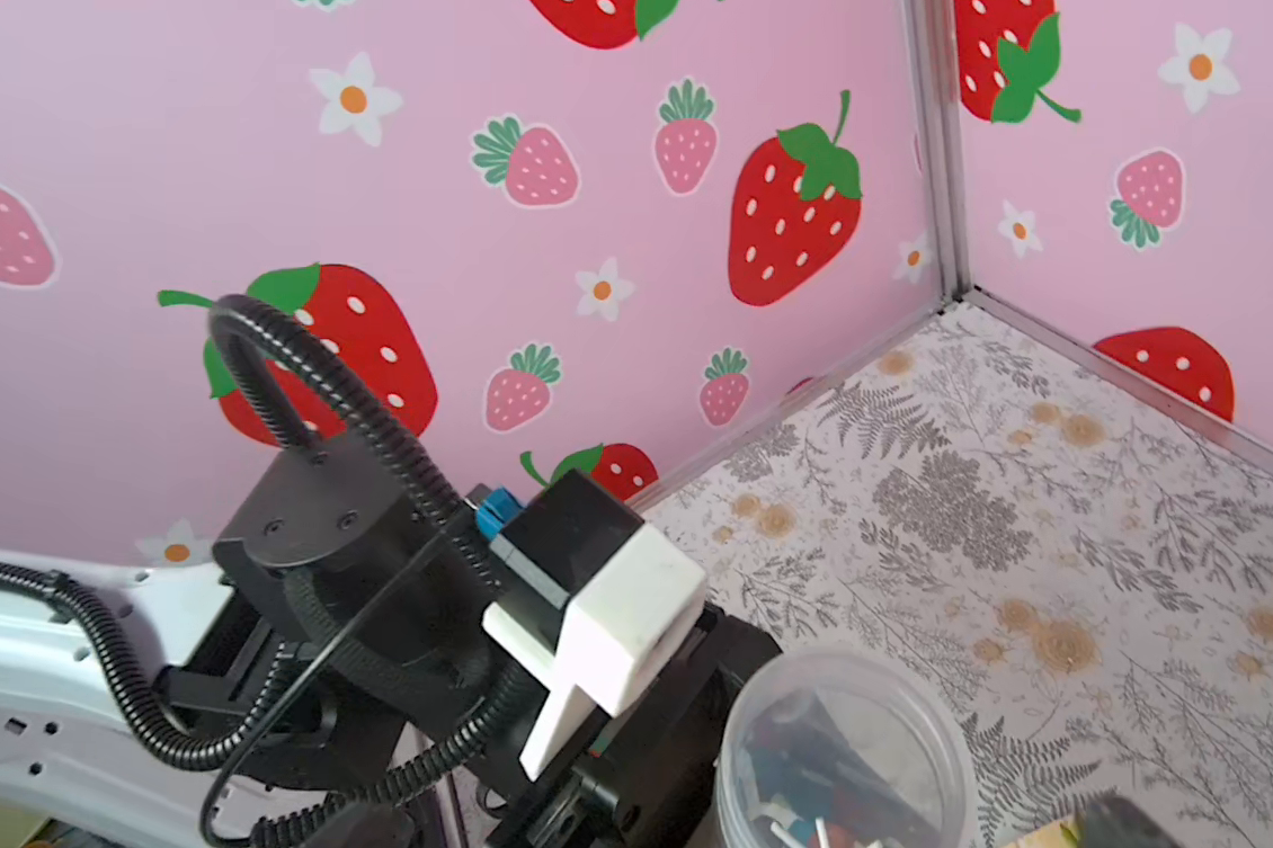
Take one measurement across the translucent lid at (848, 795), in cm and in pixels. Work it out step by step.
Actual size ≈ 6.0 cm
Edges: (718, 785), (973, 806)
Size in the image = √((973 − 718)² + (806 − 785)²) = 256 px
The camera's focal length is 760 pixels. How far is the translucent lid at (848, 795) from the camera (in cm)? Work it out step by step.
Depth = focal length × actual size ÷ size in the image = 760 × 6.0 ÷ 256 = 17.8 cm
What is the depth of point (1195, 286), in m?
0.667
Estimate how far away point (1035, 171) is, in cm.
77.0
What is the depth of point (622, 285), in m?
0.764
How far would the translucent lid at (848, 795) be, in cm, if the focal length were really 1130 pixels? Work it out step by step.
Depth = focal length × actual size ÷ size in the image = 1130 × 6.0 ÷ 256 = 26.5 cm
